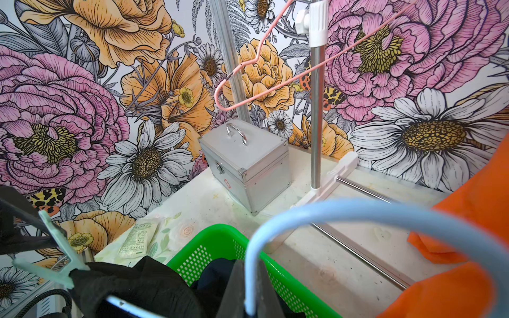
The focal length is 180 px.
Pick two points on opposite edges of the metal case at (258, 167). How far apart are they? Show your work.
Actual size ≈ 28.0 cm
Edges: (221, 125), (281, 192)
Size in the image = √((281 − 221)² + (192 − 125)²) = 90 px
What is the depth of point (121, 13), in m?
0.45
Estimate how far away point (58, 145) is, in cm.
44.4
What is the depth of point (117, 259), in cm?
49.9
